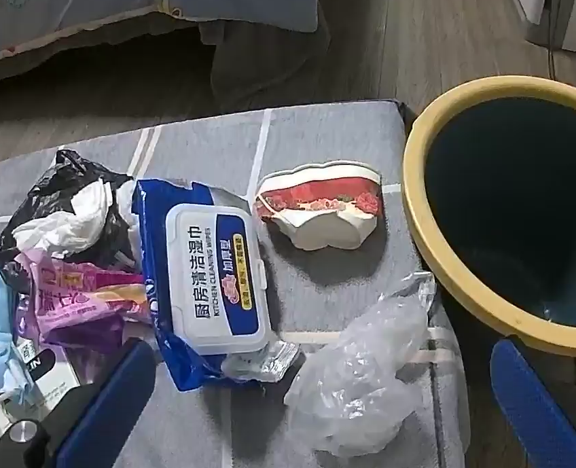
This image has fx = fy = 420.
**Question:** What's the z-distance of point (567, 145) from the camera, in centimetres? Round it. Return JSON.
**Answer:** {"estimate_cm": 34}

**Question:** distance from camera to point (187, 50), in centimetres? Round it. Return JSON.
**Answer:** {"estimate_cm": 92}

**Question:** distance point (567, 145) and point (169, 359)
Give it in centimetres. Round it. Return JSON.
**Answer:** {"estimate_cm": 40}

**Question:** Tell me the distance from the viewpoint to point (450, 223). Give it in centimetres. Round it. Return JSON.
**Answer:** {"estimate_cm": 45}

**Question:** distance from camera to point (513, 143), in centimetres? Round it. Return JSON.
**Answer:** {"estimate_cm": 37}

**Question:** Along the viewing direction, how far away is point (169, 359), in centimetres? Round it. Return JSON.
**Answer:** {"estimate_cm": 21}

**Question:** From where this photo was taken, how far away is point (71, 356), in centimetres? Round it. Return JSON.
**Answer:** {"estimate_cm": 28}

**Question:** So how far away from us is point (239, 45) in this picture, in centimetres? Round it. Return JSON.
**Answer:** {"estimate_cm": 70}

